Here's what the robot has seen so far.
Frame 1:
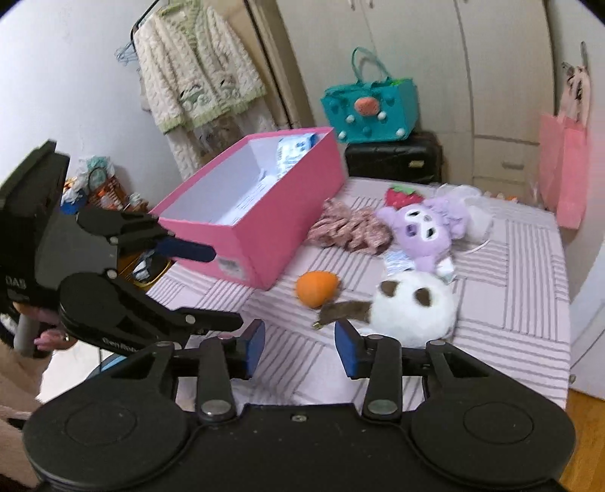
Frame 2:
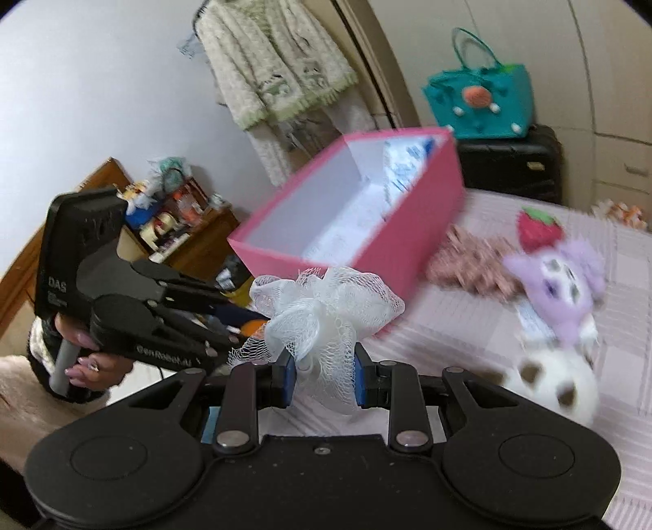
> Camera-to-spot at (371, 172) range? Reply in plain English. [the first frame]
I'd say 96.9 cm.
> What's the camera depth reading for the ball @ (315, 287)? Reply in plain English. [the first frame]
Around 30.3 cm.
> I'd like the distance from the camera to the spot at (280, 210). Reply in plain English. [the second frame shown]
I'd say 42.9 cm.
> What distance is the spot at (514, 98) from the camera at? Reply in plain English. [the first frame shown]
65.3 cm from the camera.
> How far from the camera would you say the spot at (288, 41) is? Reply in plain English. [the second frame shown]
92.5 cm.
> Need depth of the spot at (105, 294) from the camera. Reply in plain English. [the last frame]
16.6 cm, roughly.
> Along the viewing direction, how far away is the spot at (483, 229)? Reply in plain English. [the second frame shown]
The depth is 35.7 cm.
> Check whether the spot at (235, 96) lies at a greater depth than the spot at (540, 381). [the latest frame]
yes
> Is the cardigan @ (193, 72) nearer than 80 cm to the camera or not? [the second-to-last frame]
no
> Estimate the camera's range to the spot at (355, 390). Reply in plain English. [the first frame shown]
That's 23.5 cm.
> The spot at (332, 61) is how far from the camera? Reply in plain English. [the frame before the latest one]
It's 91.2 cm away.
